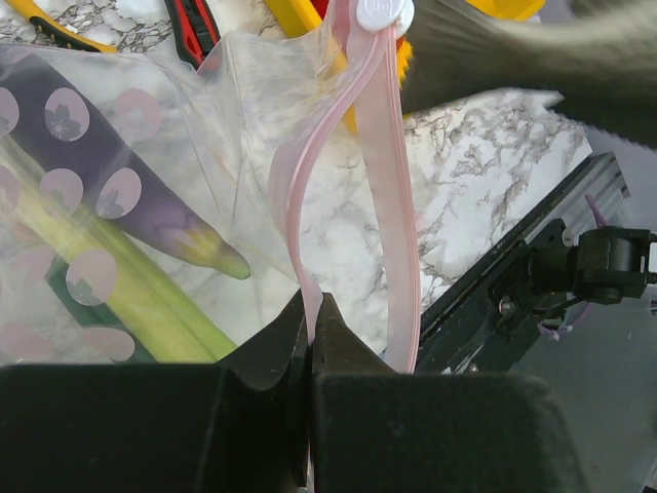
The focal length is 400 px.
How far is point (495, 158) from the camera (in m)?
0.561
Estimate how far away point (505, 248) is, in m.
0.558
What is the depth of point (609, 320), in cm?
67.3
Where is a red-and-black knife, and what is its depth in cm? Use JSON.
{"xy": [195, 28], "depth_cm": 34.9}
